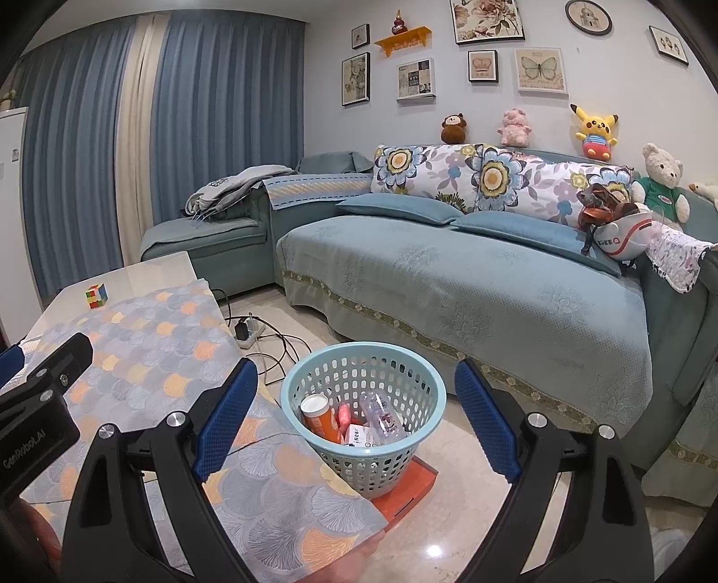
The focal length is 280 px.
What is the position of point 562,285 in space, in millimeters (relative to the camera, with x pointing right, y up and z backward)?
(515, 16, -561)

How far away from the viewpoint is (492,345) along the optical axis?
629 mm

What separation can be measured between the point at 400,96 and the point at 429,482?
6.723ft

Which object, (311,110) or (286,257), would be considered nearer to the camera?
(286,257)

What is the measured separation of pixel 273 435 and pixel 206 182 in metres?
2.36

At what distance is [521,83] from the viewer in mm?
950

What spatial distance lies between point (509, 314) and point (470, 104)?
1.35 m

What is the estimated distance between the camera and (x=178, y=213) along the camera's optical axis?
6.251ft

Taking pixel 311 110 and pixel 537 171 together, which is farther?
pixel 311 110

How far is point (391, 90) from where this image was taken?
1.57 meters

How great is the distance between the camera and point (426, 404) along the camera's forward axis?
456mm

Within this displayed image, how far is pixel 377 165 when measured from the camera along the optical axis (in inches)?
59.43

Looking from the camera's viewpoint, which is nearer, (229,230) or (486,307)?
(486,307)

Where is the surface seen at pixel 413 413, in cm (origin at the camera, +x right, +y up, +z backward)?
(11.1, -24.5, -51.4)

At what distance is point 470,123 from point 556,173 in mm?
688

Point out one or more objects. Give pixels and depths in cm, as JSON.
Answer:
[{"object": "sofa", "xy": [471, 287], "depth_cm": 64.9}, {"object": "power strip", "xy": [253, 331], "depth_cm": 114.0}]

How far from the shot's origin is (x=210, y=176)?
200.0 cm

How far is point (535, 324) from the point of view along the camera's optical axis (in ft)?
1.74
